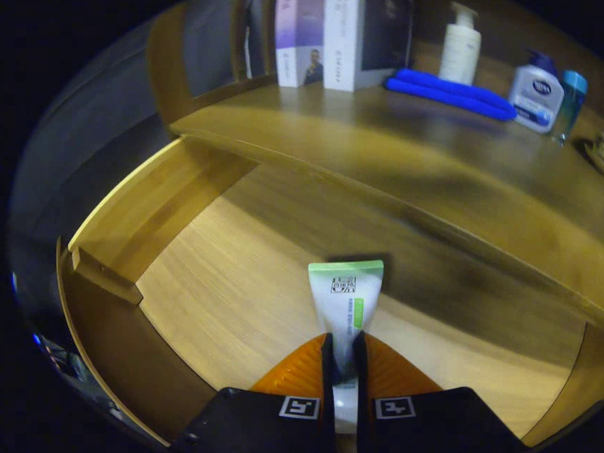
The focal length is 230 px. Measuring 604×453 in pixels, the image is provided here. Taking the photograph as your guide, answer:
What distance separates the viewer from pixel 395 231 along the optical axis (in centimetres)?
19.5

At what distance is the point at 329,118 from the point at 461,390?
185 mm

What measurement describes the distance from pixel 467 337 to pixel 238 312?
0.18 metres

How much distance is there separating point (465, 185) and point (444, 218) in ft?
0.10

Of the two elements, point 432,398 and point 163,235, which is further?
point 163,235

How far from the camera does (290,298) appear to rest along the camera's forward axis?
0.17 m

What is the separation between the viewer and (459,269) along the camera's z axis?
15.6cm

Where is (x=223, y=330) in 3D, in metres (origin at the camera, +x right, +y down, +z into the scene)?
(-0.066, 0.090, 0.160)

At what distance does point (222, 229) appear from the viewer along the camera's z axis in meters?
0.23

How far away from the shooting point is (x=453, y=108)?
15.5 cm

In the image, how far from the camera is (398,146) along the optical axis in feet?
0.36

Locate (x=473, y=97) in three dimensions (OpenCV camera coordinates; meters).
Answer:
(0.152, -0.151, 0.143)

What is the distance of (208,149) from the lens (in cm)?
22.3

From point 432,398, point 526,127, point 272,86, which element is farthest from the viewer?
point 272,86

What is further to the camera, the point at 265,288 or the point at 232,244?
the point at 232,244

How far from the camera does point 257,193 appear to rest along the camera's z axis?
255 mm

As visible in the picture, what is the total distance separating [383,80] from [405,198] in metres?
0.22

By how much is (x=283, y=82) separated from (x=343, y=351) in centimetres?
29.5

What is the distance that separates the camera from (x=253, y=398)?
0.06 m

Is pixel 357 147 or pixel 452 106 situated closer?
pixel 357 147

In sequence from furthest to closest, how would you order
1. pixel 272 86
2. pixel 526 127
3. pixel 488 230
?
pixel 272 86
pixel 526 127
pixel 488 230

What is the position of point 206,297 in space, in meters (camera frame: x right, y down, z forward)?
(-0.086, 0.067, 0.182)

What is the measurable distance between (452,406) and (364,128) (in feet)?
0.53
